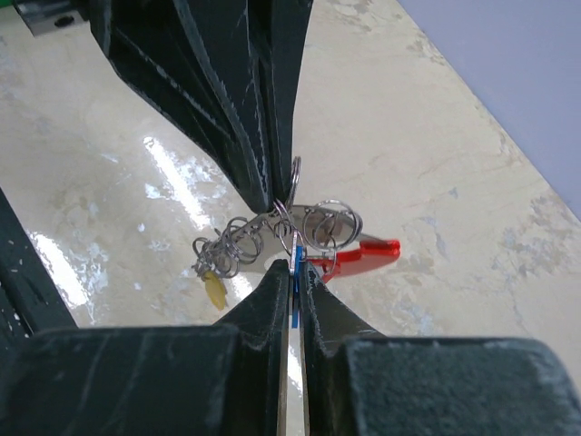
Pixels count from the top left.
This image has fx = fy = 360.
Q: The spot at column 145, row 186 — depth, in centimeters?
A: Depth: 44.7 centimeters.
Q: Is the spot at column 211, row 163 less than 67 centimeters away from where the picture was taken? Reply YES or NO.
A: YES
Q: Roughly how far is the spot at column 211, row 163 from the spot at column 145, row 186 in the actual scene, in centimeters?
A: It comes to 8.9 centimeters.
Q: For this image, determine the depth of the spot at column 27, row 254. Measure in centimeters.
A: Around 39.7 centimeters.
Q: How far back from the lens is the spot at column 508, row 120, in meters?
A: Roughly 0.617 meters.
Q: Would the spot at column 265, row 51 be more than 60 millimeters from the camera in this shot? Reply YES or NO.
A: YES
